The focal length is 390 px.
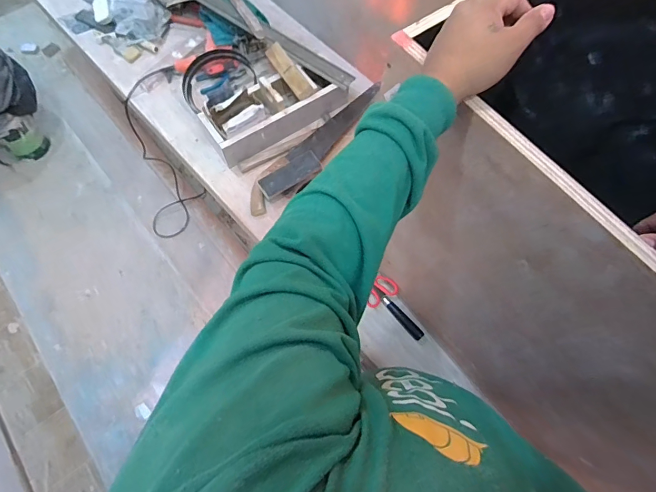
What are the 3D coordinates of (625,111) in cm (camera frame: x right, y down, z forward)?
(45.5, -20.5, 59.9)

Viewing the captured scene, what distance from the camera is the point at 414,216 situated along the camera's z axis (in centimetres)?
65.2

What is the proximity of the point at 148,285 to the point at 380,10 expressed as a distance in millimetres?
1236

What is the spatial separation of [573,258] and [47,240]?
1786mm

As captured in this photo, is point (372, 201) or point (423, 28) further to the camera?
point (423, 28)

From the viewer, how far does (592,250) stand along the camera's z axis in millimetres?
396

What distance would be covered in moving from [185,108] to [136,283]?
71.8 centimetres

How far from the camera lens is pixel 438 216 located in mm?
589

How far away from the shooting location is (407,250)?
761mm

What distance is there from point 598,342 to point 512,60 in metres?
0.337

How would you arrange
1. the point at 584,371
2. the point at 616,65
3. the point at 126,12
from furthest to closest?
1. the point at 126,12
2. the point at 616,65
3. the point at 584,371

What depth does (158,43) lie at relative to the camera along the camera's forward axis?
1.223m

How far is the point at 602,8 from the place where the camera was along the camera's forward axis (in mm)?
547

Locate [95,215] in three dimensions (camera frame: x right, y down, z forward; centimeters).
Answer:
(-94.8, -12.3, 159.2)

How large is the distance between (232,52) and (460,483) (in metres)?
1.250

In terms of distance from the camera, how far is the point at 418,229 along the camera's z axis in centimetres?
66.5

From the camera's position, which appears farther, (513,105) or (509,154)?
(513,105)

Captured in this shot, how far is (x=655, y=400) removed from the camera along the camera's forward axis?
0.437 m

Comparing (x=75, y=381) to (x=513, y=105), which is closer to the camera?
(x=513, y=105)

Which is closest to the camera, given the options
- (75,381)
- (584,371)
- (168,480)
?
(168,480)

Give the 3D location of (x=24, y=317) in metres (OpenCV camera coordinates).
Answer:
(-1.119, 0.263, 1.442)

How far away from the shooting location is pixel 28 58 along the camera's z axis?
1816 millimetres

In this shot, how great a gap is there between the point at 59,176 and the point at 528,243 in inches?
71.62
